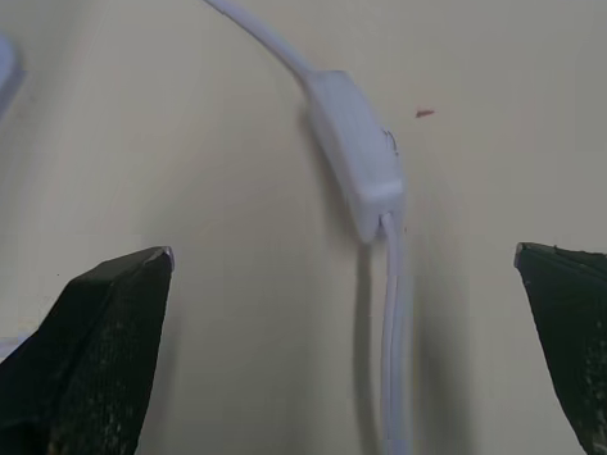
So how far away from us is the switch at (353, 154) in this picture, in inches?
about 5.9 in
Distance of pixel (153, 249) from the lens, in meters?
about 0.102 m
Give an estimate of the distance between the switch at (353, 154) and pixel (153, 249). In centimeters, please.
about 7.1 cm
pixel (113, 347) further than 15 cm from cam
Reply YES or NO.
NO
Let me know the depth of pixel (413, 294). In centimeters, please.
about 15.2 cm
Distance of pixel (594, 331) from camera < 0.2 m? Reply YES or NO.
YES
